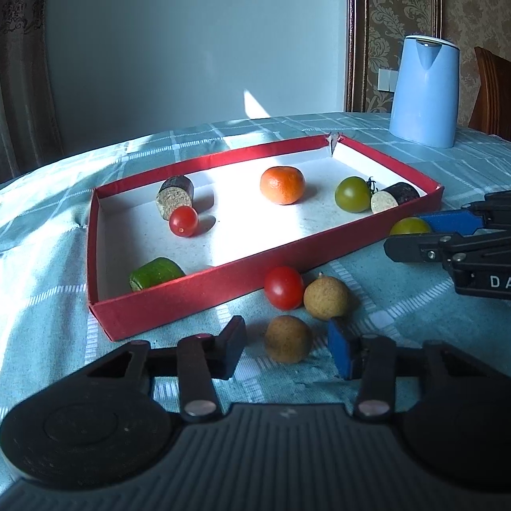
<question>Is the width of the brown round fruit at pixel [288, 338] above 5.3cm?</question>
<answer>No.</answer>
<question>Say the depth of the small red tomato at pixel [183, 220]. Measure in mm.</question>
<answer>226</answer>
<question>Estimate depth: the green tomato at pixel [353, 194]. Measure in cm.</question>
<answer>26.3</answer>
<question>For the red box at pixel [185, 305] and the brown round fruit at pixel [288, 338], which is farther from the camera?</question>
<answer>red box</answer>
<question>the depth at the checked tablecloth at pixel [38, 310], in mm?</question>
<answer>165</answer>
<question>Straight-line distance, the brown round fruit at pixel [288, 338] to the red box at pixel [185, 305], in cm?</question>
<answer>6.6</answer>
